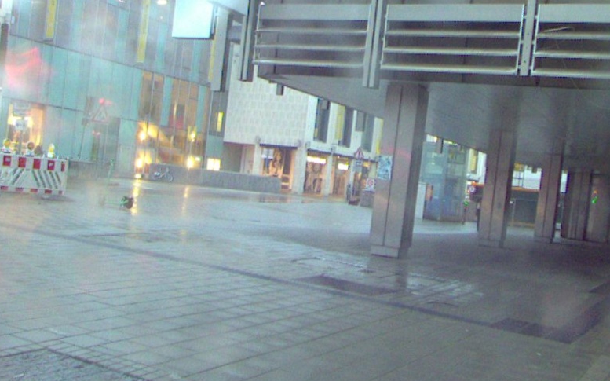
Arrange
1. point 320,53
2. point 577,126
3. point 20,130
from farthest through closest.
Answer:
point 20,130
point 577,126
point 320,53

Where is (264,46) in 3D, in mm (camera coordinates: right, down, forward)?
(-728, -2461, 13774)

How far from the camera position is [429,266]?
1371 cm

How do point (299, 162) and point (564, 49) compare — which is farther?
point (299, 162)

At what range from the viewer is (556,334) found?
8.64 m

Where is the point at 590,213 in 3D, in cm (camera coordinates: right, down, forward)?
(1261, 96, 3431)

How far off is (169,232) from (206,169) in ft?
176

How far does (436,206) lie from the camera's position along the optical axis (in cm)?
4318

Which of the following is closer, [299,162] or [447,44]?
[447,44]

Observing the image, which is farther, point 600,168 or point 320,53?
point 600,168

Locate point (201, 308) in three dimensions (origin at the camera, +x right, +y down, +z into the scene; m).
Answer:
(-1.02, 1.11, 7.60)

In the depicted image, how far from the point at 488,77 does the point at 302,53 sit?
360 centimetres

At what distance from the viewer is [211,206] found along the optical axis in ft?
93.4

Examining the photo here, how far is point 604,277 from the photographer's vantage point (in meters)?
14.7

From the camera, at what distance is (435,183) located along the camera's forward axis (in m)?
43.2

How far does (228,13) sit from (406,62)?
177 inches

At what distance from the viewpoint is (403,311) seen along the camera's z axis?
871cm

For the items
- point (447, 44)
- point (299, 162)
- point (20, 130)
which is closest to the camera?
point (447, 44)

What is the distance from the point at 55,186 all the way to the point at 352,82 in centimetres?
956

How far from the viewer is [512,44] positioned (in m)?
12.9

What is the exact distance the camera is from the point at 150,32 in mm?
69550

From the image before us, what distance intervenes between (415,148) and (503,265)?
2856mm

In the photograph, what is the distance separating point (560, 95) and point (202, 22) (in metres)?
7.55
